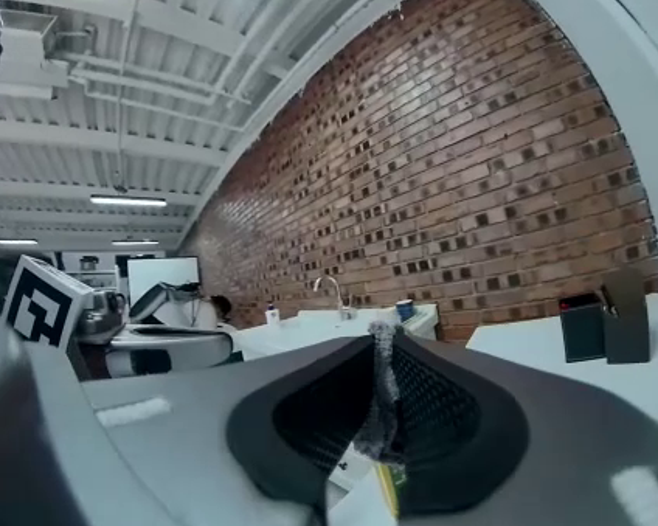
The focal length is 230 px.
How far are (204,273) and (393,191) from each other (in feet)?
12.598

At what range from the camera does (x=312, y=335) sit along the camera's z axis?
41.84 inches

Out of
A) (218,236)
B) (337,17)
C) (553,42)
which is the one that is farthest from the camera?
(218,236)

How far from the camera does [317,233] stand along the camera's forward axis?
143.9 cm

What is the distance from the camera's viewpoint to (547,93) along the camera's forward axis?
0.439 m

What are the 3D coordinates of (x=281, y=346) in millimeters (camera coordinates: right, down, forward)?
(-193, 333, 954)

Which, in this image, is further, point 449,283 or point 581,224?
point 449,283

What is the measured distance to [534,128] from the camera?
50.5 cm

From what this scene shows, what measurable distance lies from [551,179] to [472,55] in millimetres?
617

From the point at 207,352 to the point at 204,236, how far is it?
4111 mm

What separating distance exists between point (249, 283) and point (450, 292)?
1.957 metres

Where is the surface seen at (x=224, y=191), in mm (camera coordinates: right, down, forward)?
(-1332, -843, 2844)

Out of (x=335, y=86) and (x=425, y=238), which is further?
(x=335, y=86)

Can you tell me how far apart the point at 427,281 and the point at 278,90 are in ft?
5.747

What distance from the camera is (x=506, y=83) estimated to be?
0.535 meters

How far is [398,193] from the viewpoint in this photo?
38.36 inches

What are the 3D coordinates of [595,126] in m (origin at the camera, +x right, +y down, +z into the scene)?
(0.803, -0.400, 0.350)

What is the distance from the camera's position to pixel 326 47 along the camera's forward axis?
3.880 ft

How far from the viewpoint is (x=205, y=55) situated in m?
1.477

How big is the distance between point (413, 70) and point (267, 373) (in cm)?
124.2

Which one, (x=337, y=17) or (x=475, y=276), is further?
(x=337, y=17)

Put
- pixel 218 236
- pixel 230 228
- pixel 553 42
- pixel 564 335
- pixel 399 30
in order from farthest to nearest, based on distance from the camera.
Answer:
1. pixel 218 236
2. pixel 230 228
3. pixel 399 30
4. pixel 553 42
5. pixel 564 335

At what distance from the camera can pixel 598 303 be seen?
0.254 meters
